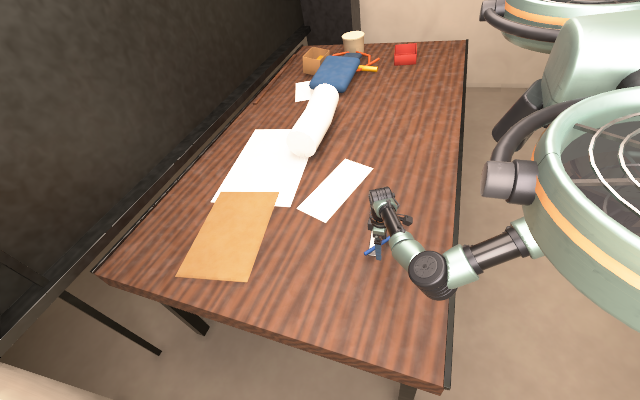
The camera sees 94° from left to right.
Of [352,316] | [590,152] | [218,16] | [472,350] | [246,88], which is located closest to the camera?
[590,152]

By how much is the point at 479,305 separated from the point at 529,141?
162.6 centimetres

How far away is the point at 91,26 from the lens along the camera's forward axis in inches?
48.61

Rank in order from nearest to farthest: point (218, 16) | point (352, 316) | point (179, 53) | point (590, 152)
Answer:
point (590, 152) < point (352, 316) < point (179, 53) < point (218, 16)

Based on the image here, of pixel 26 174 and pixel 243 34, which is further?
pixel 243 34

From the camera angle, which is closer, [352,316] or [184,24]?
[352,316]

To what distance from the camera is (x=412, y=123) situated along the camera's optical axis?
160.6cm

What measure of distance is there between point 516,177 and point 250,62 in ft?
7.743

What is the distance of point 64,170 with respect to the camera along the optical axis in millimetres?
1215

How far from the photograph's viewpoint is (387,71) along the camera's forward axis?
2.078 metres

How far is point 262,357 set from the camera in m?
1.645

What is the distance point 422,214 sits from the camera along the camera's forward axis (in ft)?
3.852

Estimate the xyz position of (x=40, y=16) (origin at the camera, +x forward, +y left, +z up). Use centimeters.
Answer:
(107.8, 100.6, 66.0)

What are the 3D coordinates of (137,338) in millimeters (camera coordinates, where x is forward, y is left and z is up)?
(1579, 962, -730)

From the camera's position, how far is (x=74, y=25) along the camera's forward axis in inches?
46.41

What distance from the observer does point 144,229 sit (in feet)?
4.451

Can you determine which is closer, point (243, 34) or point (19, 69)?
point (19, 69)

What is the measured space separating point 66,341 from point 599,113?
2.650 metres

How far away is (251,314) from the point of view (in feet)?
3.267

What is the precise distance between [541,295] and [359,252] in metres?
1.248

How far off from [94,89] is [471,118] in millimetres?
2894

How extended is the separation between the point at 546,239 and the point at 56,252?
1614 millimetres

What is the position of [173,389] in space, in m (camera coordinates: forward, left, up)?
(1.601, 0.783, -1.013)
